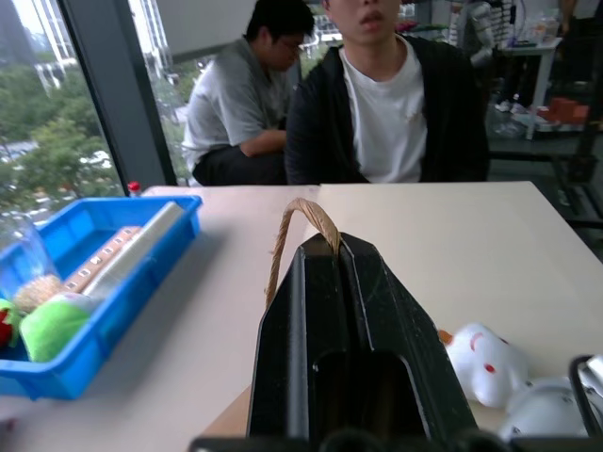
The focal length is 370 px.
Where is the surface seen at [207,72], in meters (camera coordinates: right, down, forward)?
(-0.278, -0.495, 1.156)

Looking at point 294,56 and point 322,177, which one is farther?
point 294,56

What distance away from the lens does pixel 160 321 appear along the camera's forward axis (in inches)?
17.16

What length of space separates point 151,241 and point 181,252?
0.071m

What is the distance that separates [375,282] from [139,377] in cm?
36.9

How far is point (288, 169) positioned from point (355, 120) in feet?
0.700

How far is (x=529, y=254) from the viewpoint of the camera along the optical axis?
0.468 meters

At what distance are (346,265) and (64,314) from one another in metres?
0.380

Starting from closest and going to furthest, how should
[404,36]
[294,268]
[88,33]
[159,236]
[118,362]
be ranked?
[294,268], [118,362], [159,236], [404,36], [88,33]

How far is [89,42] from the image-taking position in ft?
3.503

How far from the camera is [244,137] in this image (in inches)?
46.14

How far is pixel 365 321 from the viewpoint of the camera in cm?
6.3

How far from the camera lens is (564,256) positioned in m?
0.456

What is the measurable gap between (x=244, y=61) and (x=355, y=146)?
518 millimetres

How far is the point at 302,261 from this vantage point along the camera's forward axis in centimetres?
7.8

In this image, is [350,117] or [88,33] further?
[88,33]

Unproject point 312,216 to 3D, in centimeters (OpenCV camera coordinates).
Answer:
(0.4, -0.4, 10.1)

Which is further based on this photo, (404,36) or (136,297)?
(404,36)

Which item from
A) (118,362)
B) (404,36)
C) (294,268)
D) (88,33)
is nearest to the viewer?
(294,268)

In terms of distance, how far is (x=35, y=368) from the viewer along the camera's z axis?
30.9 cm

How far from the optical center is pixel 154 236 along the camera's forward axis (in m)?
0.489

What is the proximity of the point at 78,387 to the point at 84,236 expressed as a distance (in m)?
0.326

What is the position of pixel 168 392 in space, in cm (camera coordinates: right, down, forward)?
(-12.1, 15.2, 35.1)
